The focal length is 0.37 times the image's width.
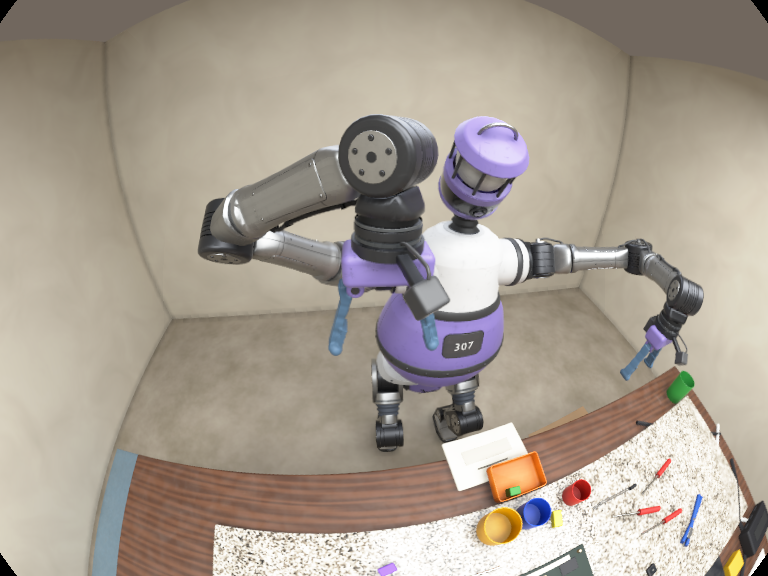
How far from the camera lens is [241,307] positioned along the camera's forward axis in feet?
6.95

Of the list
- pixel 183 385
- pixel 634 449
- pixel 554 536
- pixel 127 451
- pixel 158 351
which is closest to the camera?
pixel 554 536

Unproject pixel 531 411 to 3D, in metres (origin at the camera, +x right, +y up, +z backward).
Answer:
(0.907, -0.759, -1.451)

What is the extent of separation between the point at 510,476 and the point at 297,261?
0.71 metres

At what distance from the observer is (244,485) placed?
525 millimetres

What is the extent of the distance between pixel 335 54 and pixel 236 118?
0.70m

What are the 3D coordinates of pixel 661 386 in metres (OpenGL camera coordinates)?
(1.118, -0.397, -0.686)

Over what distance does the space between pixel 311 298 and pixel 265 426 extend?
1063 mm

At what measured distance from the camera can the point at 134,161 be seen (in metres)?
1.27

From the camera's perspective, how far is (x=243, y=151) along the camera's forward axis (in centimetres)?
145.1

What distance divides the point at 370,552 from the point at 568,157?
8.298ft

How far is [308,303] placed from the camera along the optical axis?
218.7 centimetres

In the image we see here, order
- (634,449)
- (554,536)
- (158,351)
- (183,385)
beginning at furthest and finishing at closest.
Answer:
(158,351) → (183,385) → (634,449) → (554,536)

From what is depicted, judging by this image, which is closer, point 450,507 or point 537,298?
point 450,507

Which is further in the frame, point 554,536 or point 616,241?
point 616,241

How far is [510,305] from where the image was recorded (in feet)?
7.56

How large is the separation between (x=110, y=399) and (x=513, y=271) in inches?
91.56

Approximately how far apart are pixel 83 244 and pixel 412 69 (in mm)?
2302

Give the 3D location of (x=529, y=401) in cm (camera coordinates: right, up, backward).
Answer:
(91.7, -71.6, -151.2)

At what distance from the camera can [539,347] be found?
6.183 ft

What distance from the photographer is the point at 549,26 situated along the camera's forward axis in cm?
109.5

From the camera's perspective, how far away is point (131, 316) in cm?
150.4

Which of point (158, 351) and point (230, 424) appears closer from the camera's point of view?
point (230, 424)
